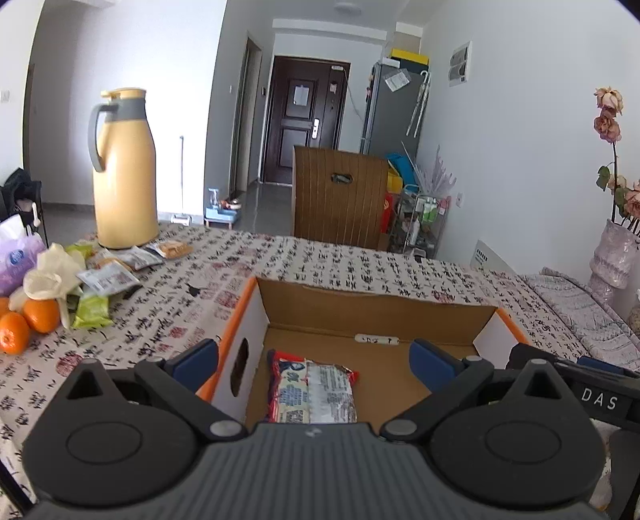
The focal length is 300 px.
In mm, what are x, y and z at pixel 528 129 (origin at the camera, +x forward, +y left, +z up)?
(1039, -962, 609)

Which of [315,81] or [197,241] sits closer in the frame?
[197,241]

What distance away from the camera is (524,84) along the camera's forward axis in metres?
1.018

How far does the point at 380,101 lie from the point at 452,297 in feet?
8.759

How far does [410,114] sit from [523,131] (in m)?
1.765

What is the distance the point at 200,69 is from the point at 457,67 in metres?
2.119

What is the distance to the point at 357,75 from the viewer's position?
3.892 m

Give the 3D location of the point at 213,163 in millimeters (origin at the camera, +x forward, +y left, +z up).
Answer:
(2684, 1026, 941)

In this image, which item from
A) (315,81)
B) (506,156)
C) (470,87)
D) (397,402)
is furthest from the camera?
(315,81)

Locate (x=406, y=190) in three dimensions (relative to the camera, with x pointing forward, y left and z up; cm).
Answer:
(222.0, -67.1, 53.7)

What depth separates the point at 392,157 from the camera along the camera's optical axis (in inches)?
103.24

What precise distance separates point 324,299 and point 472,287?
1.217 feet

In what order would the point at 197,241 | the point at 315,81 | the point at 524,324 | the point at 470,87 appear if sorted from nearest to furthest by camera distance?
1. the point at 524,324
2. the point at 197,241
3. the point at 470,87
4. the point at 315,81

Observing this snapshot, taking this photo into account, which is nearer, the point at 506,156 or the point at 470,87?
the point at 506,156

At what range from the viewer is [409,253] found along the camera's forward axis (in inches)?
80.50

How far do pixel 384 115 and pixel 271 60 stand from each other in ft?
7.821

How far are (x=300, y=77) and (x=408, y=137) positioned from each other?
7.570ft

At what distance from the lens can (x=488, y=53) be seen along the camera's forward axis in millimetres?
1307

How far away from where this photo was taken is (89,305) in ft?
0.978

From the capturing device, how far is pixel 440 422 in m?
0.060

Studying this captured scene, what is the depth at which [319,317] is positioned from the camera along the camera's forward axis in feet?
1.178

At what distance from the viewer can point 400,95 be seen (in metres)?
2.556

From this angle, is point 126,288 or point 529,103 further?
point 529,103
